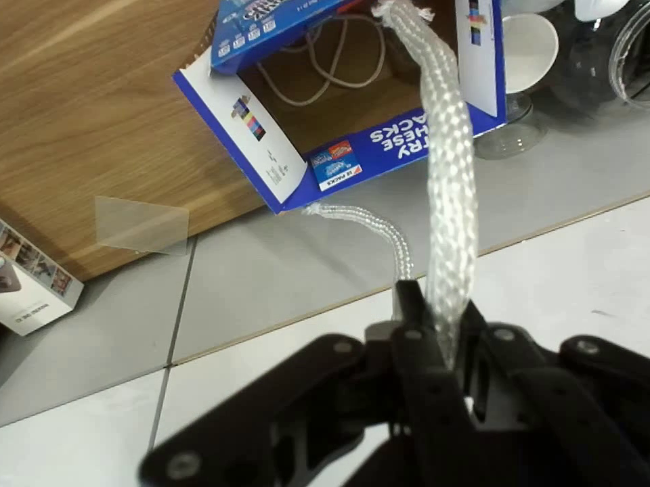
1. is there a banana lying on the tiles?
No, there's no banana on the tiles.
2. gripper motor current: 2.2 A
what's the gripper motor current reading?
2.2 A
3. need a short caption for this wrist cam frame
Gripper holding a white braided rope
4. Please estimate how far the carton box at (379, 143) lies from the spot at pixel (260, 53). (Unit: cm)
Approx. 15 centimeters.
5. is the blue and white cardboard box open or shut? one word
Open
